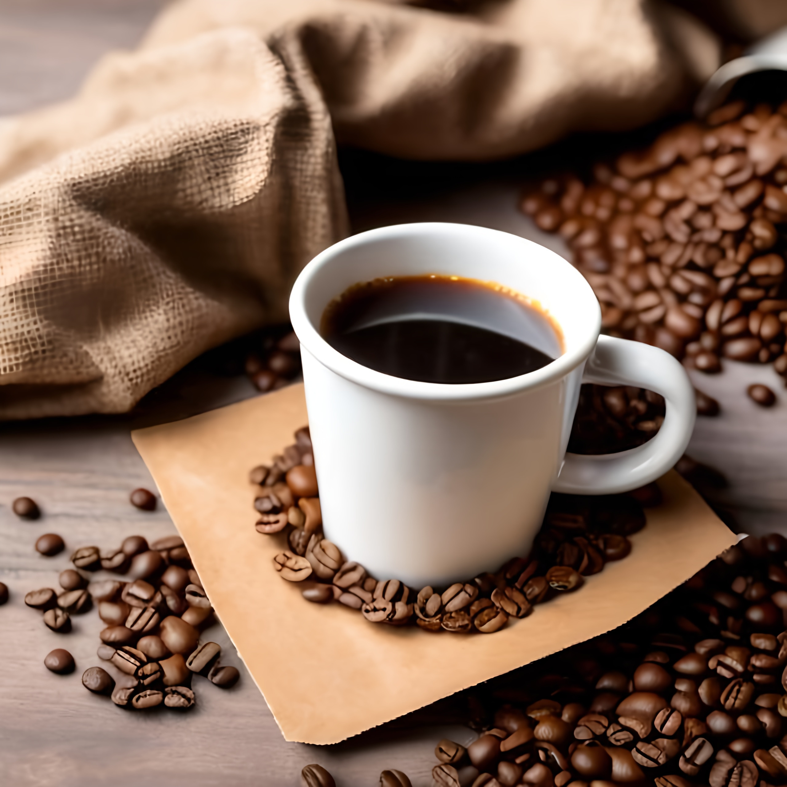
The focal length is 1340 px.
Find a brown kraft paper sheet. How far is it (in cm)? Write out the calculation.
Pixel: (335, 640)
Edge pixels: (189, 550), (666, 592)
Span in the image = sqrt((666 - 189)**2 + (592 - 550)**2) = 479 px
True span ~ 14.0 cm
Depth = focal length * true span / span in the image = 1340 * 14.0 / 479 = 39.2 cm
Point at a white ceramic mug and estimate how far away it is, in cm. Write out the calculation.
Pixel: (466, 434)
Edge pixels: (315, 453), (677, 362)
Span in the image = sqrt((677 - 315)**2 + (453 - 362)**2) = 373 px
True span ~ 10.5 cm
Depth = focal length * true span / span in the image = 1340 * 10.5 / 373 = 37.7 cm
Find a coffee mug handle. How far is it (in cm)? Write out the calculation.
Pixel: (653, 451)
Edge pixels: (607, 493), (658, 349)
Span in the image = sqrt((658 - 607)**2 + (493 - 349)**2) = 153 px
True span ~ 4.5 cm
Depth = focal length * true span / span in the image = 1340 * 4.5 / 153 = 39.4 cm
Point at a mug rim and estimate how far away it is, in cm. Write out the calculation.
Pixel: (421, 387)
Edge pixels: (289, 307), (593, 347)
Span in the image = sqrt((593 - 289)**2 + (347 - 307)**2) = 307 px
True span ~ 8.0 cm
Depth = focal length * true span / span in the image = 1340 * 8.0 / 307 = 34.9 cm
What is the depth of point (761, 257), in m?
0.49
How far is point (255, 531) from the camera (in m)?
0.41
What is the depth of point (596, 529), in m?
0.42
